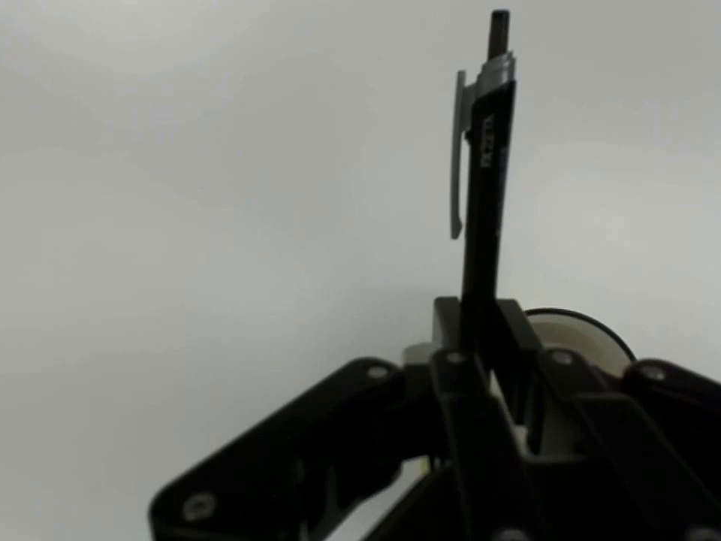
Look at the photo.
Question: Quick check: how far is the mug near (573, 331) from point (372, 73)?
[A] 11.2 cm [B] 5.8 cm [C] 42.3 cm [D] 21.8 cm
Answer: D

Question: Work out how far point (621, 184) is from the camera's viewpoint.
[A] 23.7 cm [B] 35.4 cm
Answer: B

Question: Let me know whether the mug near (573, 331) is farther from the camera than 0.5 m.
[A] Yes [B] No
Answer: B

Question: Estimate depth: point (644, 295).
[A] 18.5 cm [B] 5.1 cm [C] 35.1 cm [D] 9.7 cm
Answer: C

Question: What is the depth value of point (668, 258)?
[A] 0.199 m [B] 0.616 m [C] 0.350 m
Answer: C

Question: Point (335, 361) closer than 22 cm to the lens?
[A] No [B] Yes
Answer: A

